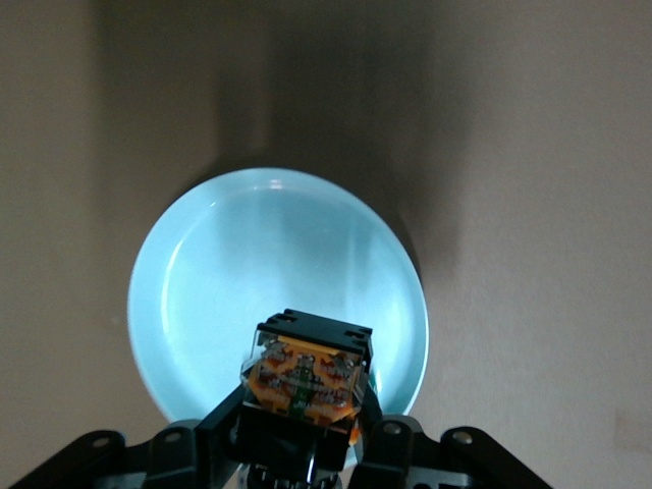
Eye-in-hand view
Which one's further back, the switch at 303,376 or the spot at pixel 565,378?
the spot at pixel 565,378
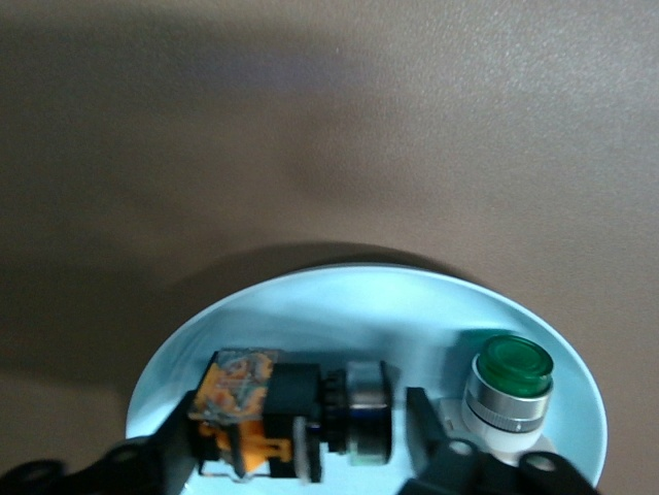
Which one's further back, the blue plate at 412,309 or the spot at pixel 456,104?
the blue plate at 412,309
